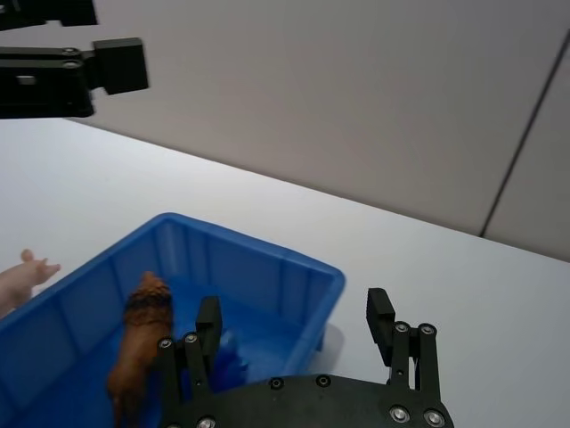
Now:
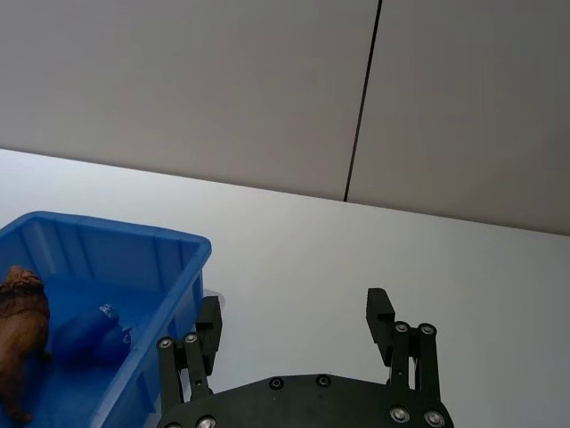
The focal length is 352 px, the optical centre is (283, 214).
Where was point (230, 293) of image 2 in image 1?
[351, 330]
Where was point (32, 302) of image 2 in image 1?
[161, 314]
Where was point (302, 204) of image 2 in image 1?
[433, 235]
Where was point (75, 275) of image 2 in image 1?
[194, 281]
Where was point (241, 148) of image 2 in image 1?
[370, 163]
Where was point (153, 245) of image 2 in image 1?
[280, 268]
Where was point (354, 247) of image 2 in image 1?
[501, 300]
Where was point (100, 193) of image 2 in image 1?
[221, 195]
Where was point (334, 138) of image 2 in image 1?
[486, 164]
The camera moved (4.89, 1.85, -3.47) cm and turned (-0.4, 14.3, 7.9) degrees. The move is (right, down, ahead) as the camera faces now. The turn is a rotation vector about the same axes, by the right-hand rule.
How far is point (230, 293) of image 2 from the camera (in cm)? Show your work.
In image 1: (351, 330)
Lens distortion: small
Without the rotation = (351, 330) rotated by (0.4, -14.3, -7.9) degrees = (277, 321)
Parallax in x = 277 - 230 = 47 px
Pixels from centre = 277 - 283 = -6 px
Depth = (focal length × move right - pixels from centre × move ahead) / parallax = (352 × 4.89 - (-6) × (-3.47)) / 47 = (1721.28 - 20.82) / 47 = 1700.46 / 47 = 36.2 cm
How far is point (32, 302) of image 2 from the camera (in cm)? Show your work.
In image 1: (161, 314)
Lens distortion: small
Without the rotation = (161, 314) rotated by (0.4, -14.3, -7.9) degrees = (69, 348)
Parallax in y = 348 - 302 = 46 px
Pixels from centre = 348 - 214 = 134 px
Depth = (focal length × move down - pixels from centre × move ahead) / parallax = (352 × 1.85 - 134 × (-3.47)) / 46 = (651.2 - (-464.98)) / 46 = 1116.18 / 46 = 24.3 cm
